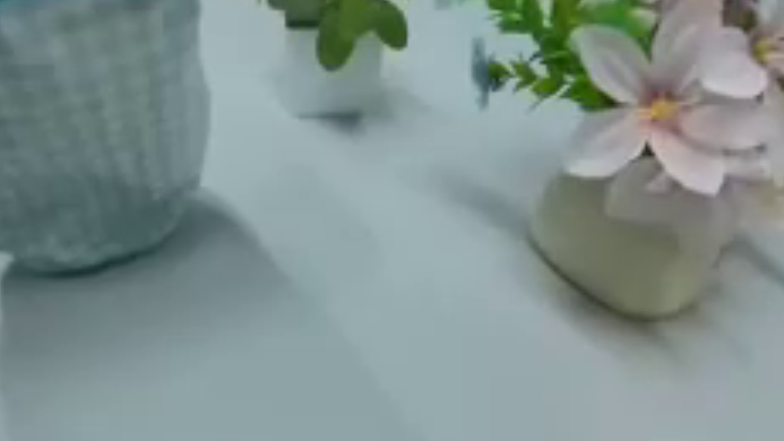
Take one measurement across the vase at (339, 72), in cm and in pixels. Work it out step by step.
Real size ≈ 6.9 cm
Endpoints: (280, 72), (381, 72)
Size in the image = 381 − 280 = 101 px
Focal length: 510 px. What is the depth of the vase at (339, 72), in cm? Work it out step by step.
Depth = focal length × real size ÷ size in the image = 510 × 6.9 ÷ 101 = 34.8 cm
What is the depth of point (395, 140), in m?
0.34
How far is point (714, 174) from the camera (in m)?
0.14
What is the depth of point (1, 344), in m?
0.20
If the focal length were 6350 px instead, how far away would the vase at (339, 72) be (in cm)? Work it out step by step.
Depth = focal length × real size ÷ size in the image = 6350 × 6.9 ÷ 101 = 433.8 cm
